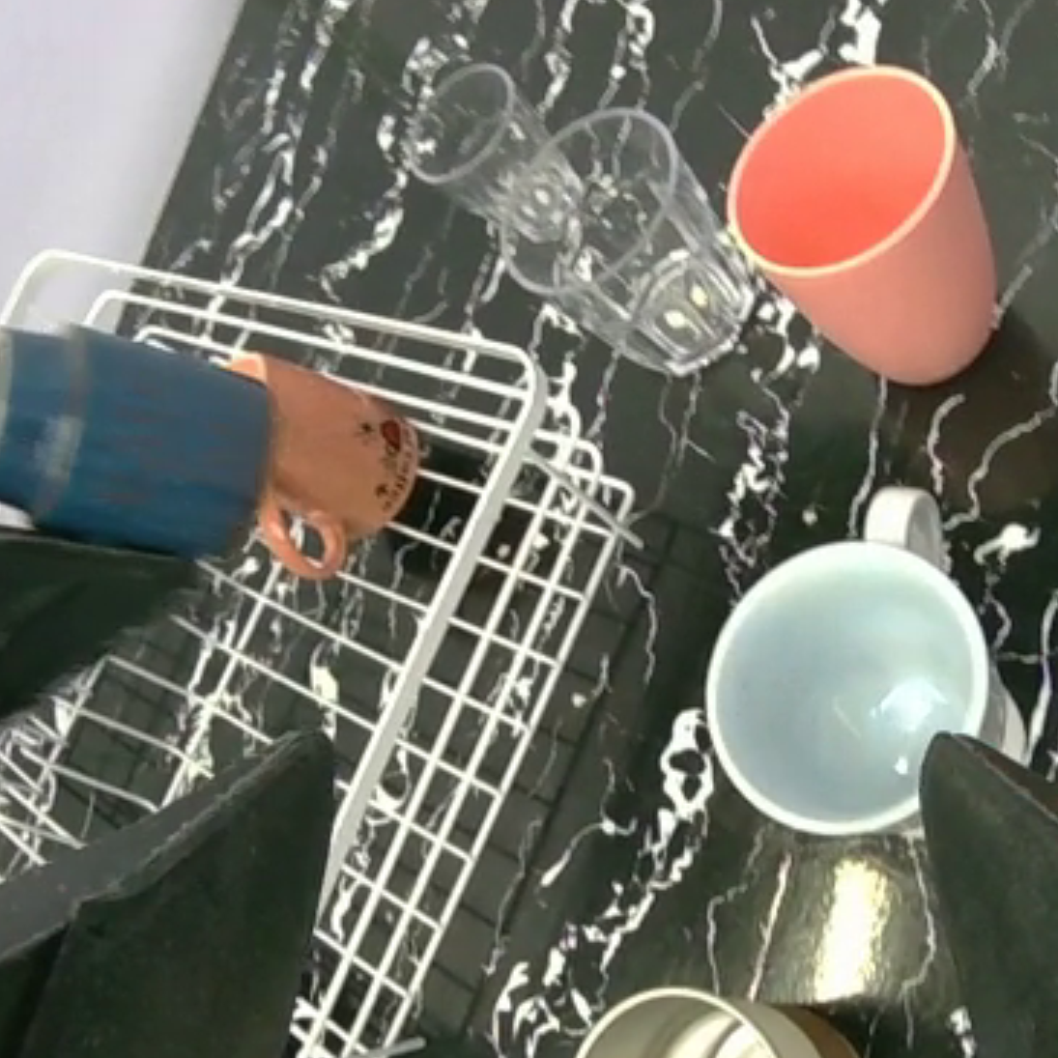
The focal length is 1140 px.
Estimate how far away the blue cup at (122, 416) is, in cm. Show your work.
Real span ≈ 6.3 cm
Edge pixels: (92, 540), (141, 343)
Span in the image = √((141 - 92)² + (540 - 343)²) = 203 px
Distance = focal length × real span / span in the image = 1140 × 6.3 / 203 = 35.4 cm
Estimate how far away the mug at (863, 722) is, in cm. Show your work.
Real span ≈ 8.7 cm
Edge pixels: (798, 559), (904, 825)
Span in the image = √((904 - 798)² + (825 - 559)²) = 286 px
Distance = focal length × real span / span in the image = 1140 × 8.7 / 286 = 34.7 cm
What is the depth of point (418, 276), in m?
0.63
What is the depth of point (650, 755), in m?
0.47
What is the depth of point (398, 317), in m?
0.63
